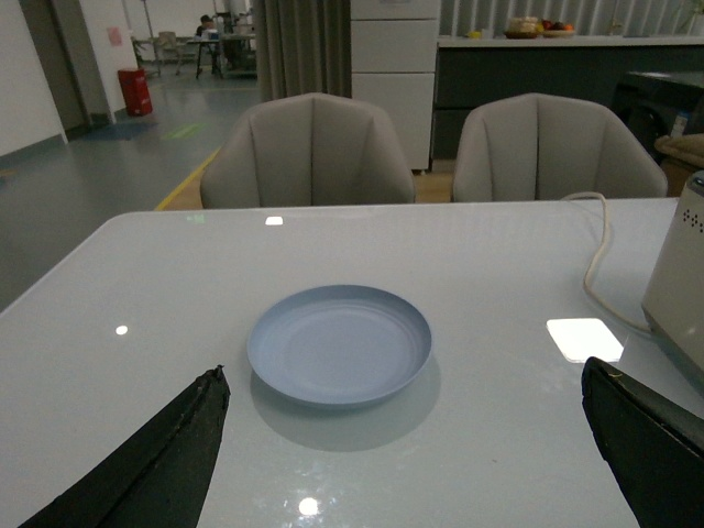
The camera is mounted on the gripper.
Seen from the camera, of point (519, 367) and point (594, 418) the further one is point (519, 367).
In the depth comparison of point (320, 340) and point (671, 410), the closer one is point (671, 410).
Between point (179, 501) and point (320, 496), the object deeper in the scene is point (320, 496).
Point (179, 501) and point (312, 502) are 30 cm apart.
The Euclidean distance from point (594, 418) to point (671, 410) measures 2 cm.
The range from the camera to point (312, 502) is 34 cm.
